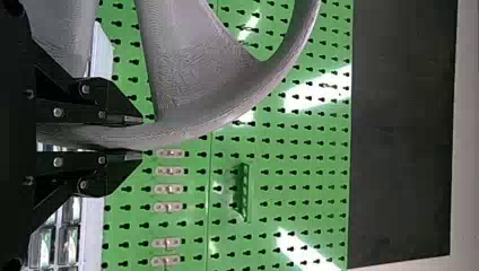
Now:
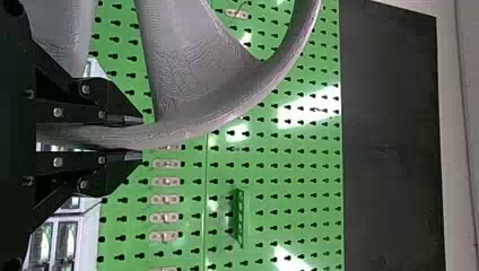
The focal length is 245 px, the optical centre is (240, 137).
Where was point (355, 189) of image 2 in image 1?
[362, 168]
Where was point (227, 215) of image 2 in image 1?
[231, 189]
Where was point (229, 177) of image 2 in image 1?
[234, 151]
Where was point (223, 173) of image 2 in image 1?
[228, 146]
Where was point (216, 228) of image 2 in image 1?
[220, 201]
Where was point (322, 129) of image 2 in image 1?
[331, 105]
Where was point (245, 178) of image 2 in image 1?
[251, 153]
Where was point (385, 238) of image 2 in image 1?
[390, 219]
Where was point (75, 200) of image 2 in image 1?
hidden
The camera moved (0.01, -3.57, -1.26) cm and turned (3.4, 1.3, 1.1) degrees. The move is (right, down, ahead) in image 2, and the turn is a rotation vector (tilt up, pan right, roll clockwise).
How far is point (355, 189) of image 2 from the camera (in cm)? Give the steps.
Same point in image 1: (362, 168)
Lens distortion: small
With the camera's turn undone = (362, 168) rotated by (-3.4, -1.3, -1.1) degrees = (357, 180)
Parallax in y = 180 - 189 = -9 px, too small to triangulate
Estimated depth ≈ 94.4 cm
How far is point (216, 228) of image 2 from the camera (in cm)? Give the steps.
Same point in image 1: (220, 201)
Lens distortion: small
With the camera's turn undone = (220, 201) rotated by (-3.4, -1.3, -1.1) degrees = (215, 217)
Parallax in y = 217 - 228 = -11 px
Pixels from centre = 217 - 137 = 80 px
Depth = (focal length · move down - pixels from centre · move ahead) / parallax = (245 · (-3.57) - 80 · (-1.26)) / (-11) = (-874.65 - (-100.8)) / (-11) = -773.85 / (-11) = 70.4 cm
